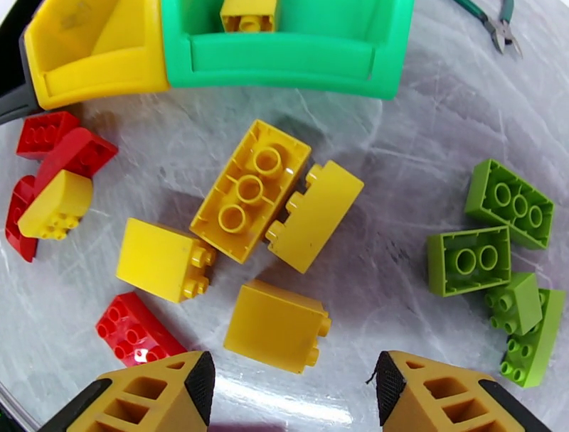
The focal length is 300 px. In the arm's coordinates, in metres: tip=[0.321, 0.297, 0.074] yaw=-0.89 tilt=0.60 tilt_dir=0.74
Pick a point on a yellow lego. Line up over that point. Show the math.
Yellow lego: pixel (275, 326)
Where the gripper would land: (300, 339)
Gap right in the picture ≈ -0.011 m
Gap up in the picture ≈ 0.005 m
Picture right, in the arm's axes = (cos(yaw), sin(yaw)) = (cos(-0.89), sin(-0.89)) = (0.629, -0.777)
Picture up, in the arm's axes = (-sin(yaw), cos(yaw)) = (0.777, 0.629)
Move = gap right * picture right + gap up * picture up = -0.011 * (0.629, -0.777) + 0.005 * (0.777, 0.629) = (-0.003, 0.012) m
Target = tip + move = (0.321, 0.297) + (-0.003, 0.012) = (0.318, 0.309) m
Length of the move = sqrt((-0.003)^2 + 0.012^2) = 0.012 m
Lined up to begin with (within 0.02 m)? 0.012 < 0.02, so yes
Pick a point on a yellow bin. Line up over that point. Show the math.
Yellow bin: pixel (92, 48)
Where the gripper would land: (300, 339)
Gap right in the picture ≈ -0.173 m
Gap up in the picture ≈ 0.203 m
Picture right, in the arm's axes = (cos(yaw), sin(yaw)) = (cos(-0.89), sin(-0.89)) = (0.629, -0.777)
Picture up, in the arm's axes = (-sin(yaw), cos(yaw)) = (0.777, 0.629)
Move = gap right * picture right + gap up * picture up = -0.173 * (0.629, -0.777) + 0.203 * (0.777, 0.629) = (0.049, 0.262) m
Target = tip + move = (0.321, 0.297) + (0.049, 0.262) = (0.370, 0.559) m
Length of the move = sqrt(0.049^2 + 0.262^2) = 0.267 m
Lined up to begin with (within 0.02 m)? 0.267 >= 0.02, so no
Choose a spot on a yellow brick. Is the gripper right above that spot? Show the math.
Yellow brick: pixel (163, 261)
Where the gripper would land: (300, 339)
Gap right in the picture ≈ -0.064 m
Gap up in the picture ≈ 0.034 m
Picture right, in the arm's axes = (cos(yaw), sin(yaw)) = (cos(-0.89), sin(-0.89)) = (0.629, -0.777)
Picture up, in the arm's axes = (-sin(yaw), cos(yaw)) = (0.777, 0.629)
Move = gap right * picture right + gap up * picture up = -0.064 * (0.629, -0.777) + 0.034 * (0.777, 0.629) = (-0.014, 0.071) m
Target = tip + move = (0.321, 0.297) + (-0.014, 0.071) = (0.307, 0.368) m
Length of the move = sqrt((-0.014)^2 + 0.071^2) = 0.072 m
Lined up (within 0.02 m)? 0.072 >= 0.02, so no
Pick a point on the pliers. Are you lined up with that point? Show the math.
Pliers: pixel (498, 29)
Where the gripper would land: (300, 339)
Gap right in the picture ≈ 0.169 m
Gap up in the picture ≈ 0.210 m
Picture right, in the arm's axes = (cos(yaw), sin(yaw)) = (cos(-0.89), sin(-0.89)) = (0.629, -0.777)
Picture up, in the arm's axes = (-sin(yaw), cos(yaw)) = (0.777, 0.629)
Move = gap right * picture right + gap up * picture up = 0.169 * (0.629, -0.777) + 0.210 * (0.777, 0.629) = (0.269, 0.001) m
Target = tip + move = (0.321, 0.297) + (0.269, 0.001) = (0.590, 0.298) m
Length of the move = sqrt(0.269^2 + 0.001^2) = 0.269 m
Lined up (within 0.02 m)? 0.269 >= 0.02, so no
